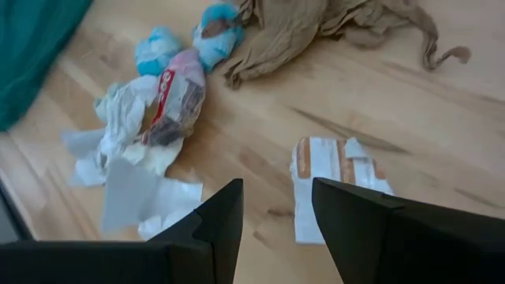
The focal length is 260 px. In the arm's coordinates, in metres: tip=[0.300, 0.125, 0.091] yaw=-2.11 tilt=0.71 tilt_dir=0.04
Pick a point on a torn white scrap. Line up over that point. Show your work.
Torn white scrap: at (334, 169)
Spot straight below the gripper: (321, 192)
Offset right in the image ≈ 0.013 m
Offset up in the image ≈ 0.016 m
Image right, in the arm's axes = (cos(yaw), sin(yaw)) = (cos(-2.11), sin(-2.11)) = (-0.513, -0.858)
Image up, in the arm's axes = (-sin(yaw), cos(yaw)) = (0.858, -0.513)
Move = offset right × image right + offset up × image up = 0.013 × (-0.513, -0.858) + 0.016 × (0.858, -0.513) = (0.007, -0.019) m
Goal = tip + move = (0.300, 0.125) + (0.007, -0.019) = (0.307, 0.106) m
Length of the move = √(0.007² + (-0.019)²) = 0.02025 m
Lined up before the move (within 0.02 m)? 0.02025 ≥ 0.02, so no
